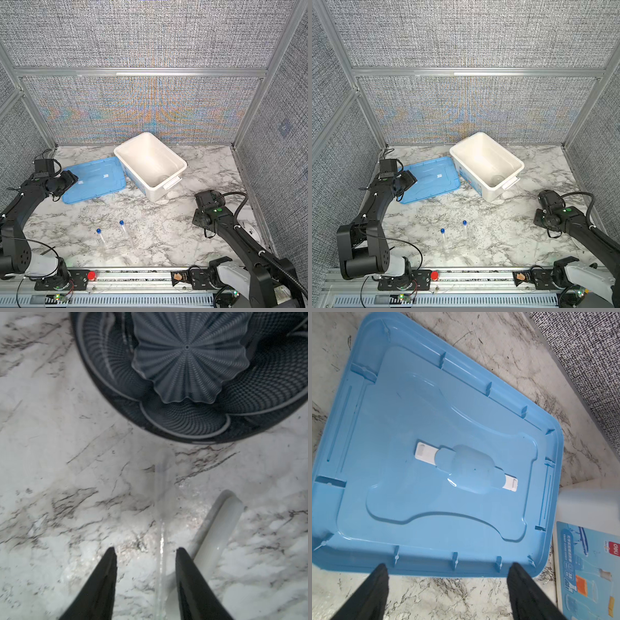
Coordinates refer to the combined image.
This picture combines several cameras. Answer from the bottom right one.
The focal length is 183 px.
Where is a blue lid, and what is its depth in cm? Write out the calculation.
Position in the image: (432, 457)
Opposite edges: (413, 574), (469, 358)
Span in the image = √((469 − 413)² + (574 − 358)²) = 223 px
Physical span ≈ 25.1 cm
Distance from the camera = focal length × physical span ÷ span in the image = 183 × 25.1 ÷ 223 = 20.6 cm
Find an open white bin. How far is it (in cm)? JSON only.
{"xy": [619, 518], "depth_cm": 23.0}
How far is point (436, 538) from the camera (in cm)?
21.9
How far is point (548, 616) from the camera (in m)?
0.06
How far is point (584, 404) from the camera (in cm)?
41.6
